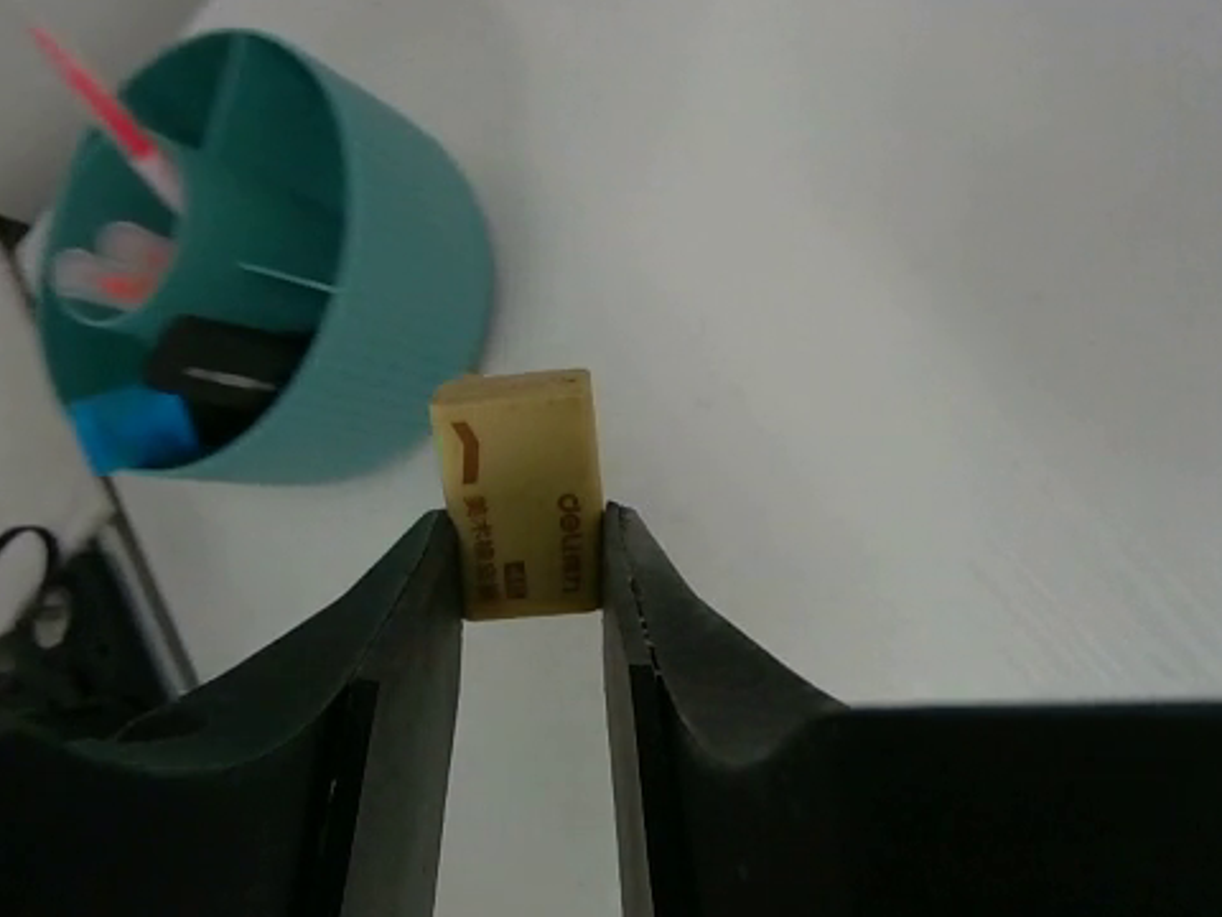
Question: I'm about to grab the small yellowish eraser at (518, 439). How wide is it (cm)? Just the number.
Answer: 2.1

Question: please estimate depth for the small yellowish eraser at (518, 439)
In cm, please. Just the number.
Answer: 13.6

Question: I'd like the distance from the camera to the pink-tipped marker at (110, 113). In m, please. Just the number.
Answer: 0.291

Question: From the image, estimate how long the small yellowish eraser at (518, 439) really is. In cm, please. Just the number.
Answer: 3.3

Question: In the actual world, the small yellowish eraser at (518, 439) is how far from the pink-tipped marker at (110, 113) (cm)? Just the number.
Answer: 21.9

